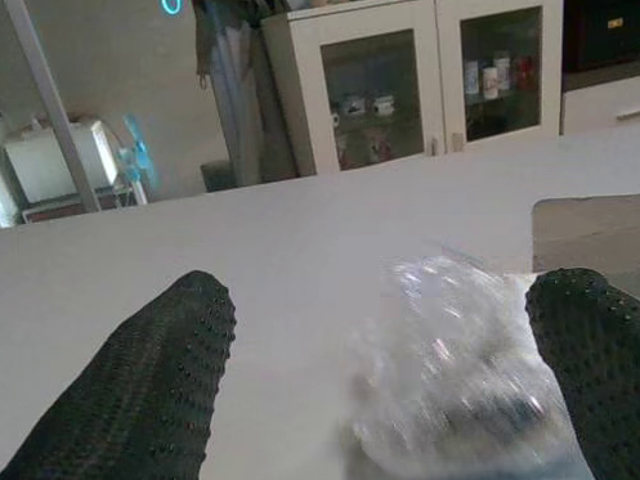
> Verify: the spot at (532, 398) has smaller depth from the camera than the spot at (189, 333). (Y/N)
N
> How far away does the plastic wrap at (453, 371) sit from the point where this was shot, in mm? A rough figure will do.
about 152 mm
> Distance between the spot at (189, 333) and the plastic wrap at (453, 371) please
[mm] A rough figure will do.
about 95 mm
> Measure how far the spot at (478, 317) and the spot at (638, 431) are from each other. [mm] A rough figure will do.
about 88 mm
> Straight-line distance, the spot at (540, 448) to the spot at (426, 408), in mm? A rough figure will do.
about 36 mm
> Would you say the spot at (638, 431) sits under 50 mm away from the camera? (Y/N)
N
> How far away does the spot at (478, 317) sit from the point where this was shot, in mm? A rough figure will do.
about 154 mm
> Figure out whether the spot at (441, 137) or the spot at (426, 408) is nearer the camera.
the spot at (426, 408)
